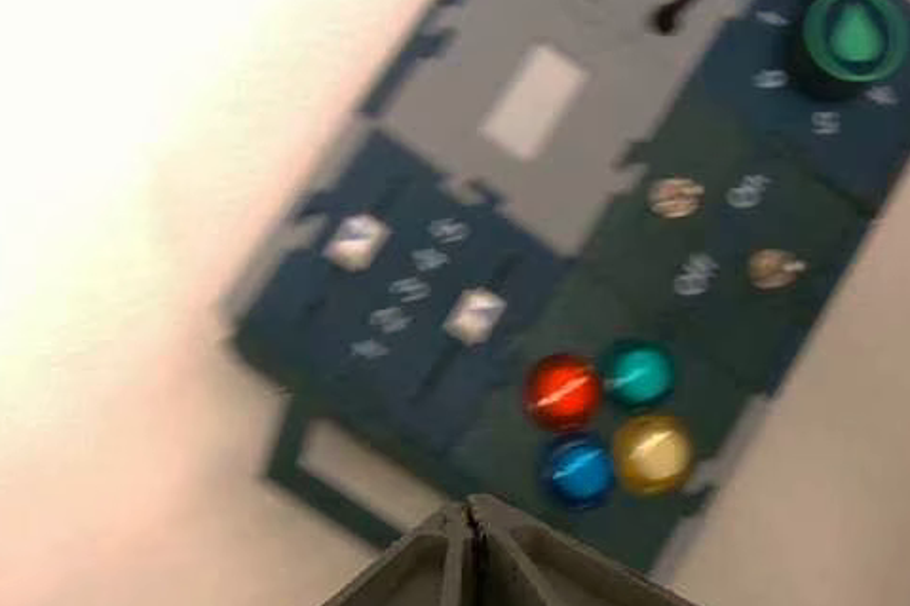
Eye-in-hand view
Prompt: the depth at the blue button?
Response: ~329 mm

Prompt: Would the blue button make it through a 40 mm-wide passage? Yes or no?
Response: yes

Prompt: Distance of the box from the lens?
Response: ~348 mm

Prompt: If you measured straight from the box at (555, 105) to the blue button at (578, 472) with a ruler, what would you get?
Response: ~155 mm

